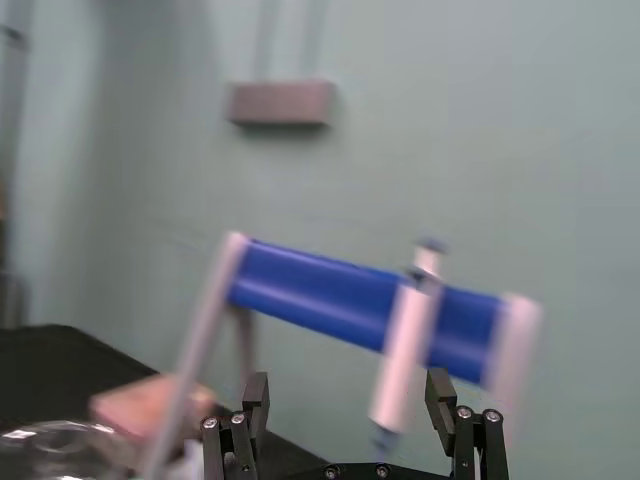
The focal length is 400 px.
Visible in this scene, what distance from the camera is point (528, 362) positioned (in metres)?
0.609

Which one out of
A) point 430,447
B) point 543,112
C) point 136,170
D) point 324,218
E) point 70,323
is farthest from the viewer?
point 70,323

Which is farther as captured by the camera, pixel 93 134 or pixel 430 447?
pixel 93 134

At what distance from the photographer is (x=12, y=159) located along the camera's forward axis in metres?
1.566

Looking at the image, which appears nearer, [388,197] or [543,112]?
[543,112]

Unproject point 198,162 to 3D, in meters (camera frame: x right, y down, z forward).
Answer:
(-0.320, -0.214, 1.003)

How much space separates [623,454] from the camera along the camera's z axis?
1.798 ft

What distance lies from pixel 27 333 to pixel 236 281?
56.9 cm

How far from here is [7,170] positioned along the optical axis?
1.594 metres

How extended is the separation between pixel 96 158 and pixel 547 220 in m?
1.274

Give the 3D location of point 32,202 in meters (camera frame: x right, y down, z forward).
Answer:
(-1.106, -0.167, 1.481)

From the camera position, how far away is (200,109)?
39.36 inches

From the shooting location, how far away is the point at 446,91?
0.682 metres

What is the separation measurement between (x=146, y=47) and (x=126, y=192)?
1.375ft

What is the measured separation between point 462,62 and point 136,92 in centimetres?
92.4

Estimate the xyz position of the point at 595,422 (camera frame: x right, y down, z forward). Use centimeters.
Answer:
(39.2, 25.5, 56.4)

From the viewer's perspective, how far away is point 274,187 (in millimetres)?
877

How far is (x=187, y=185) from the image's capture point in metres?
1.026

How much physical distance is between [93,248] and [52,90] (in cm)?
62.4

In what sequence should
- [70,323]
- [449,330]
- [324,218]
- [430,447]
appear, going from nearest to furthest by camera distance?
1. [449,330]
2. [430,447]
3. [324,218]
4. [70,323]

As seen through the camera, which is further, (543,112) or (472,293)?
(543,112)

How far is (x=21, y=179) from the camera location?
1.530 m

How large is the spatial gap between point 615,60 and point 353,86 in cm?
42.2
